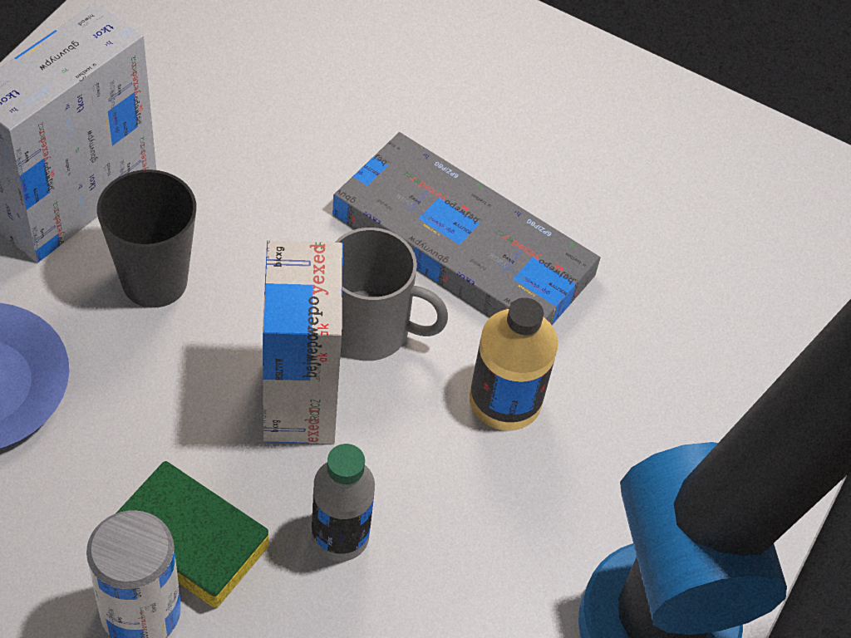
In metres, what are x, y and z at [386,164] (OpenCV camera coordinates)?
(-0.039, -0.153, 1.542)

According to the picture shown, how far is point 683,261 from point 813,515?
0.29 metres

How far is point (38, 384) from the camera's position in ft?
4.58

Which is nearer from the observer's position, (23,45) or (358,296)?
(358,296)

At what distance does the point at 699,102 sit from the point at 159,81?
0.57 m

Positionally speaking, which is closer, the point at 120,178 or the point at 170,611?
the point at 170,611

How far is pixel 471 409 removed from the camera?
1428 mm

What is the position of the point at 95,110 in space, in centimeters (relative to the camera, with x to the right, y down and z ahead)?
(-29.9, -18.8, 140.7)

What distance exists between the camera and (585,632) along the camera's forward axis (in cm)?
128.9

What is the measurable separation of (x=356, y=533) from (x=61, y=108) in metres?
0.45

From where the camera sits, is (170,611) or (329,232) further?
(329,232)

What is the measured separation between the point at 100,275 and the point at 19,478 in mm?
225

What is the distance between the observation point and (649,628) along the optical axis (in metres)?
1.24

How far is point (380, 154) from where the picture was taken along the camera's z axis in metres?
1.55

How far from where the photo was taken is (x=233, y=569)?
4.222 feet

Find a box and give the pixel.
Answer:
(302,341)

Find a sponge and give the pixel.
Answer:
(201, 532)

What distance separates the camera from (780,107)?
2637mm

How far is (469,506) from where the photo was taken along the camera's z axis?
137.1 cm
